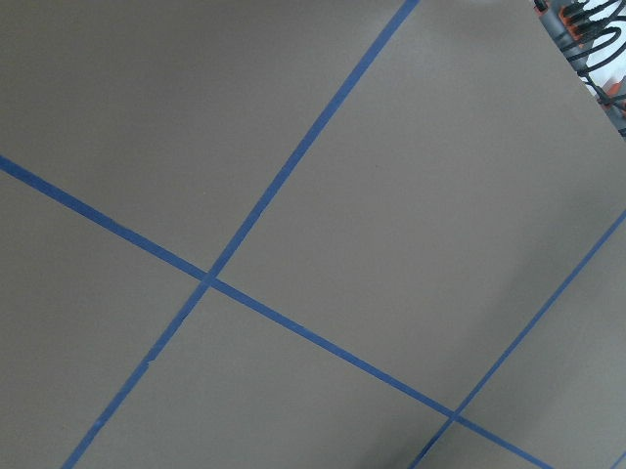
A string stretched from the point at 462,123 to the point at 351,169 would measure thirteen centimetres.
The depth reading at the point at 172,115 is thirty-eight centimetres.
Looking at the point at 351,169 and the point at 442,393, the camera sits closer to the point at 351,169.
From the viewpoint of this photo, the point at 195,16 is thirty-six centimetres away.
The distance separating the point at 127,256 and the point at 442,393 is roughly forty-two centimetres.
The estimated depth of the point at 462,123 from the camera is forty-seven centimetres.
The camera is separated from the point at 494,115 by forty-eight centimetres.
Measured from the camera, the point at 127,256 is forty-one centimetres away.
